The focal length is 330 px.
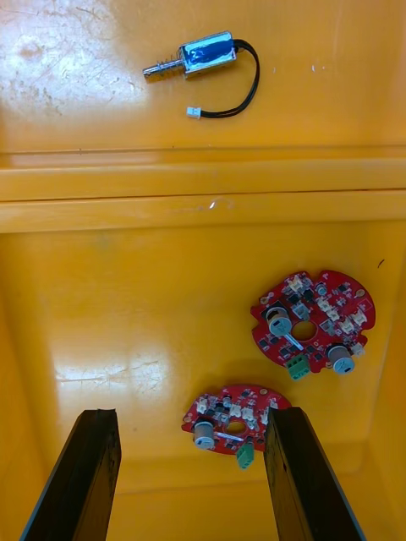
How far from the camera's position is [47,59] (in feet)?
0.63

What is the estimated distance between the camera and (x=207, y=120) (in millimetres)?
209

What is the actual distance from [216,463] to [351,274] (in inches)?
8.33

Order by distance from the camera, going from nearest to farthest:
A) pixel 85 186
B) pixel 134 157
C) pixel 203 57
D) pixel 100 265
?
pixel 85 186, pixel 203 57, pixel 134 157, pixel 100 265

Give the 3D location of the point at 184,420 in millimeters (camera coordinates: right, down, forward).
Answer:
(-9, 134, 281)

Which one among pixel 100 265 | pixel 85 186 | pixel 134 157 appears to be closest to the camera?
pixel 85 186

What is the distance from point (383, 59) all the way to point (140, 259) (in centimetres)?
20.2

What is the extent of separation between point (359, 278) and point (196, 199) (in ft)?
0.53

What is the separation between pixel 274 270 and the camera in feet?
0.80

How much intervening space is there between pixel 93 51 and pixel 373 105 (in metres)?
0.18

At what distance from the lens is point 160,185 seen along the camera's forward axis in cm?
15.8

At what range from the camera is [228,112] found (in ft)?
0.68

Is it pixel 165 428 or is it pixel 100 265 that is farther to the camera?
pixel 165 428

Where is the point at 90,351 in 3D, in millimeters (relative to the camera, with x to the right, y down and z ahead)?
(-81, 69, 258)

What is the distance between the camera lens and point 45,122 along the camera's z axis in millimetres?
204

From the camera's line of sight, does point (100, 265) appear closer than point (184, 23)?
No

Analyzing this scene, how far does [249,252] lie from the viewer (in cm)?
23.9

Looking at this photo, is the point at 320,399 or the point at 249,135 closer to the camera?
the point at 249,135

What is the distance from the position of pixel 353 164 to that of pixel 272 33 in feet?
0.33

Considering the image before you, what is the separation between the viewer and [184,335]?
0.849 feet

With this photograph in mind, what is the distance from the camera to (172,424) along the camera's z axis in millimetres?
288

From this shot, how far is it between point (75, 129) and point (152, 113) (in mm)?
49

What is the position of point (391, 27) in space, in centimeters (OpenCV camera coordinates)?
(11.9, -14.2, 19.9)
